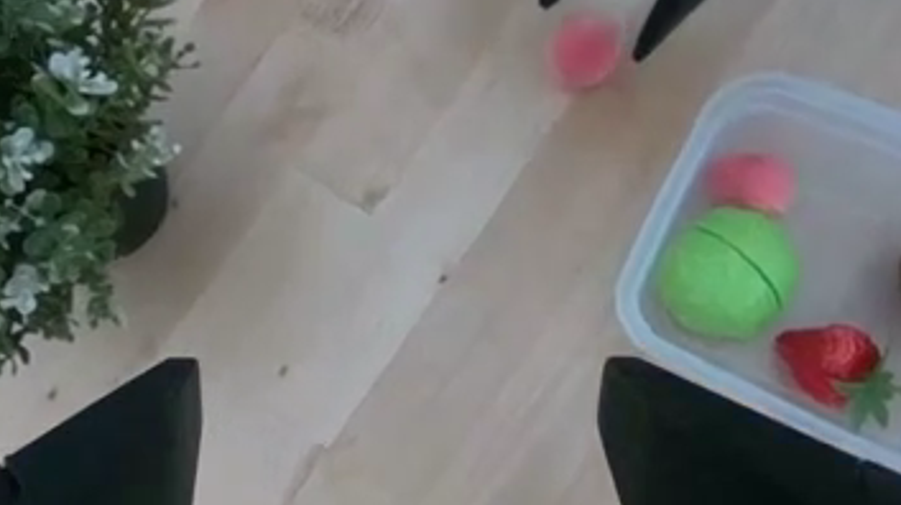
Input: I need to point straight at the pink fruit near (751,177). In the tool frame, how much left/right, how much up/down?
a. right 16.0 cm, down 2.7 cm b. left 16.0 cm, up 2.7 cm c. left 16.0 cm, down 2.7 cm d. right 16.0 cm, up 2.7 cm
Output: a.
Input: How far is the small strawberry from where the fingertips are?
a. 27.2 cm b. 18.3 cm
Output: a.
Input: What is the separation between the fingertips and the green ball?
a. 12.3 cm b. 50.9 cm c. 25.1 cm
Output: c.
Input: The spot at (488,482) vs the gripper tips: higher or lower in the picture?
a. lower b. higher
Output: a.
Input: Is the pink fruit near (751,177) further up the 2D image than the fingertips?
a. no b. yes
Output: b.
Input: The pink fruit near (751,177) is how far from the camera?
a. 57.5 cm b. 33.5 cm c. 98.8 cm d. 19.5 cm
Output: b.
